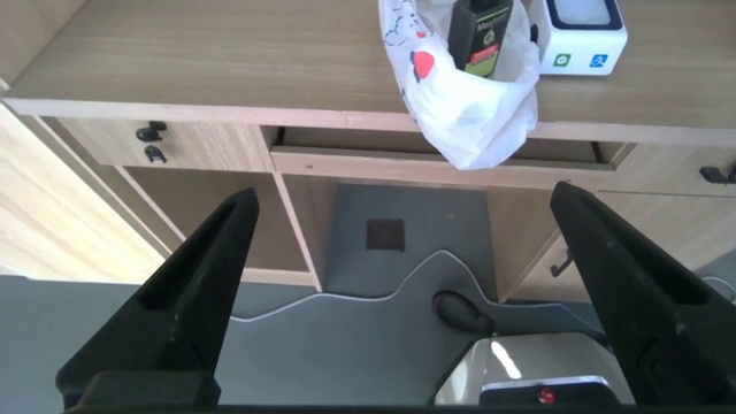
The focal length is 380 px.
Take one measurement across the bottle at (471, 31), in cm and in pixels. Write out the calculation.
Real span: about 6.5 cm
Endpoints: (449, 26), (502, 39)
Span in pixels = sqrt((502 - 449)^2 + (39 - 26)^2) = 55 px
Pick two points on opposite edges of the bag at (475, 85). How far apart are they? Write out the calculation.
Real span: about 14.0 cm
Endpoints: (399, 85), (534, 85)
Span in pixels = 534 - 399 = 135 px
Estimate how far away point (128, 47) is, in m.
0.53
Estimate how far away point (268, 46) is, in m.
0.53
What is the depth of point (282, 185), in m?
0.65
